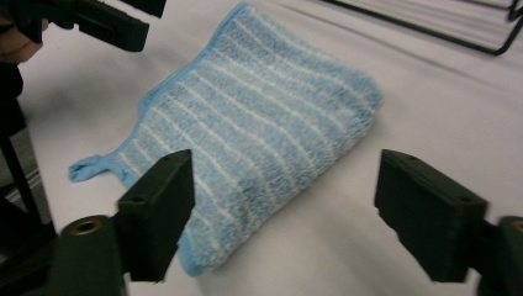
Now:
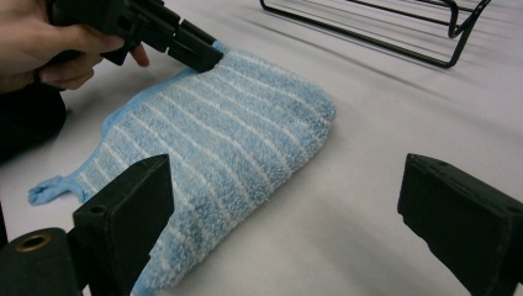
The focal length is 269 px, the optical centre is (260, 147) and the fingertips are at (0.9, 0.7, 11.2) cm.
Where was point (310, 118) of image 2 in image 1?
[356, 106]
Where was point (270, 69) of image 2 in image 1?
[313, 55]
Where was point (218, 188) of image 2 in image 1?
[266, 171]
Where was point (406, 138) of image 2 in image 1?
[449, 127]
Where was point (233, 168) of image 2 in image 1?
[280, 153]
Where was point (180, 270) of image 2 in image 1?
[229, 250]
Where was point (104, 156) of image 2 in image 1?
[143, 136]
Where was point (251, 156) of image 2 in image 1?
[297, 141]
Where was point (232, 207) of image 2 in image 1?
[278, 191]
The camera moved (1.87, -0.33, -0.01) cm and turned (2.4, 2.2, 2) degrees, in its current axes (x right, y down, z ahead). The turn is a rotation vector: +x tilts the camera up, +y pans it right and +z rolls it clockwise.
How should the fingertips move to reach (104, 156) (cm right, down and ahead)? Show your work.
Match in image 1: (143, 136)
Lens distortion: small
Without the rotation = (143, 136) rotated by (-2.4, -2.2, -2) degrees = (130, 152)
Parallax in x = 130 - 104 = 26 px
Pixels from centre = 130 - 260 = -130 px
Depth = (focal length * move right - pixels from centre * move ahead) / parallax = (269 * 1.87 - (-130) * (-0.01)) / 26 = (503.03 - 1.3) / 26 = 501.73 / 26 = 19.3 cm
Right of the camera = (x - centre x) * depth / focal length = (104 - 260) * 19.3 / 269 = -11.2 cm
Down from the camera = (y - centre y) * depth / focal length = (156 - 147) * 19.3 / 269 = 0.6 cm
Offset = (right, down, depth) - fingertips = (-11.2, 0.6, 19.3) - (0.9, 0.7, 11.2) = (-12.1, -0.1, 8.1) cm
Between the fingers? no
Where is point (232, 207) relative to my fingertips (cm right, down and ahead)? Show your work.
Match in image 1: (278, 191)
Lens distortion: small
Without the rotation = (278, 191) rotated by (-2.4, -2.2, -2) degrees = (269, 202)
Parallax in x = 269 - 232 = 37 px
Pixels from centre = 269 - 260 = 9 px
Depth = (focal length * move right - pixels from centre * move ahead) / parallax = (269 * 1.87 - 9 * (-0.01)) / 37 = (503.03 - (-0.09)) / 37 = 503.12 / 37 = 13.6 cm
Right of the camera = (x - centre x) * depth / focal length = (232 - 260) * 13.6 / 269 = -1.4 cm
Down from the camera = (y - centre y) * depth / focal length = (207 - 147) * 13.6 / 269 = 3.0 cm
Offset = (right, down, depth) - fingertips = (-1.4, 3.0, 13.6) - (0.9, 0.7, 11.2) = (-2.3, 2.3, 2.4) cm
Between the fingers? no
